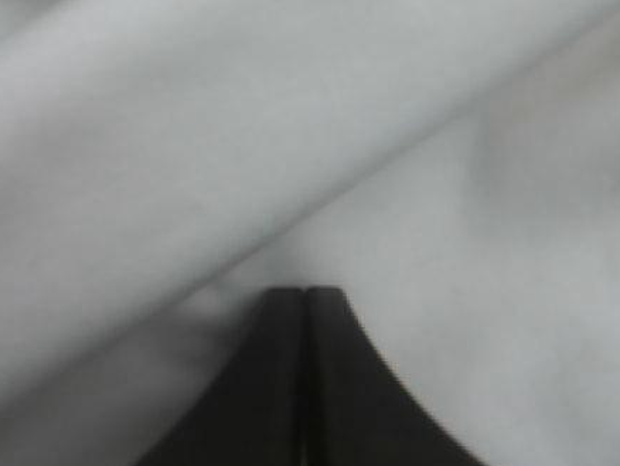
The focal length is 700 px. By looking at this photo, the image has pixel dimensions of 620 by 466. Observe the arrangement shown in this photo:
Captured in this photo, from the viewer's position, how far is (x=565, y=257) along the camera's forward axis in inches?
5.18

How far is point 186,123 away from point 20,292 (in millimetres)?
34

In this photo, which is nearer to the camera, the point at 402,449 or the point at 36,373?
the point at 402,449

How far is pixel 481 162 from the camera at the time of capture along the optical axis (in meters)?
0.13

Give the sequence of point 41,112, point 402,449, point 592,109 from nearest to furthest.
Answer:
point 402,449 → point 41,112 → point 592,109

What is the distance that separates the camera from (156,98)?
104 millimetres

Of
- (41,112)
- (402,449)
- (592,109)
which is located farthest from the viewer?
(592,109)

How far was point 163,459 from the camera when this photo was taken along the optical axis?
0.07 m

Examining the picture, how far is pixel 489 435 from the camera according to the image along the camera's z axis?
0.419ft

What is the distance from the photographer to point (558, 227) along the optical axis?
0.13 meters

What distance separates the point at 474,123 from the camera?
5.13 inches

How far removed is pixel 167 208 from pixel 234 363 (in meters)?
0.03

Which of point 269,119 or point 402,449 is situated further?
point 269,119

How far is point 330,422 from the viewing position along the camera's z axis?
0.08m

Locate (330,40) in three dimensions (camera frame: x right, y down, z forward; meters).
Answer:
(0.003, -0.031, 0.109)

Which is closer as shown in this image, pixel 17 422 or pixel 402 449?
pixel 402 449

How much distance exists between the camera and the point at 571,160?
132 mm

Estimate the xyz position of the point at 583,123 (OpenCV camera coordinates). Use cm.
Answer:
(5.2, -2.1, 13.2)

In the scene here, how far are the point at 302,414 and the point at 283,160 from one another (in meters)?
0.04

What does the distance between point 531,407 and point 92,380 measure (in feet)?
0.25

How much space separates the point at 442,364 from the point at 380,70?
0.05 meters

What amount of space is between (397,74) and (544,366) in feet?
0.19

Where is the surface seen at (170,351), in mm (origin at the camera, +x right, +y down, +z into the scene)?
(-23, 20, 121)
